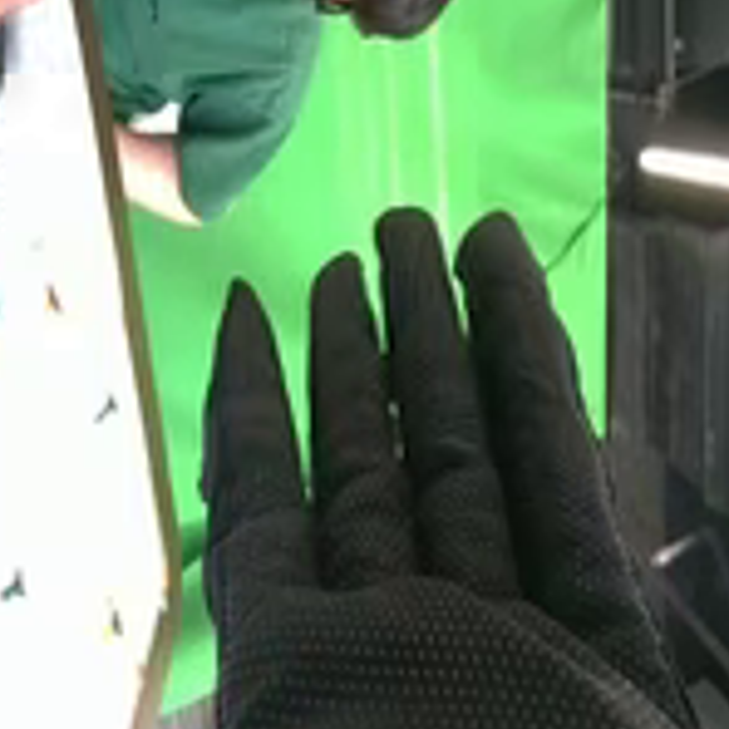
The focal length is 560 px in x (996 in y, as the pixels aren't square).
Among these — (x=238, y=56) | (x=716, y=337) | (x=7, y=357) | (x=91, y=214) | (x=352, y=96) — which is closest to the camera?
(x=7, y=357)

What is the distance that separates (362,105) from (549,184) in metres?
0.490

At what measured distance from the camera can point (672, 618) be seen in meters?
2.641

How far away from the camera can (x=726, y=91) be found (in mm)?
2192

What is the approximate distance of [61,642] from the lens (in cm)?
30.0

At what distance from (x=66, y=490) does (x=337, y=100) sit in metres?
1.081

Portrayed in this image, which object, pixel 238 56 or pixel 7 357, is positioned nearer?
pixel 7 357

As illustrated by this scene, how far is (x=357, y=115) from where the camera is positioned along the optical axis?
52.72 inches

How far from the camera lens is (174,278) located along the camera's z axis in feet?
4.371

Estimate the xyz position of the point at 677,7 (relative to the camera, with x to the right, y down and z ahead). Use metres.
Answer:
(1.303, -0.839, 2.232)

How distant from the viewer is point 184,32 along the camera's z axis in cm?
80.7

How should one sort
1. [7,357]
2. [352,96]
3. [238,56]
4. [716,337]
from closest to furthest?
[7,357] → [238,56] → [352,96] → [716,337]

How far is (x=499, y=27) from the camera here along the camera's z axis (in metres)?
1.358

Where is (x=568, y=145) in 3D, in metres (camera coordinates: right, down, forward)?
(0.526, -0.317, 1.400)

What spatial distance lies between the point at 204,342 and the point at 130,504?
959mm

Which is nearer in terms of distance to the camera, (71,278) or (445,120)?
(71,278)

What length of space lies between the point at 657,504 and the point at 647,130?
39.82 inches

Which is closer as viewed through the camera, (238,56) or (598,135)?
(238,56)

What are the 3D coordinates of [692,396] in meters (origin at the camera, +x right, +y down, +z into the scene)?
(1.380, 0.075, 2.240)

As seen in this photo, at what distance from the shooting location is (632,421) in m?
2.603

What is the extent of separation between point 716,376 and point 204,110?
2072mm

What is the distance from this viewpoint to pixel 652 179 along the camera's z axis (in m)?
2.429

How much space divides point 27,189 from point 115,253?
135 millimetres
